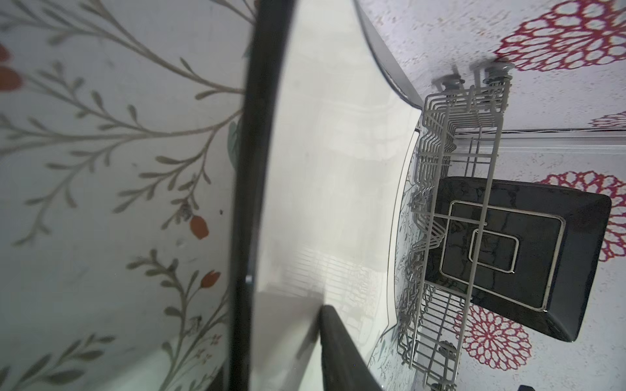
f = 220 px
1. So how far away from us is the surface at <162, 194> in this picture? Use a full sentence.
From where the picture was taken, the surface at <162, 194> is about 7.9cm away.
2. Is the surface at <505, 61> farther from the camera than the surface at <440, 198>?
no
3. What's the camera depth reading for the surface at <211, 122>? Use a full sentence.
The estimated depth of the surface at <211, 122> from the camera is 8.8cm.
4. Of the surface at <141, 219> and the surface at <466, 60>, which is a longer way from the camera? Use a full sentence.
Ranking the surface at <141, 219> and the surface at <466, 60> by depth, the farther comes out as the surface at <466, 60>.
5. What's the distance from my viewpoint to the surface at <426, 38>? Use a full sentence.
The camera sees the surface at <426, 38> at a depth of 25.2cm.
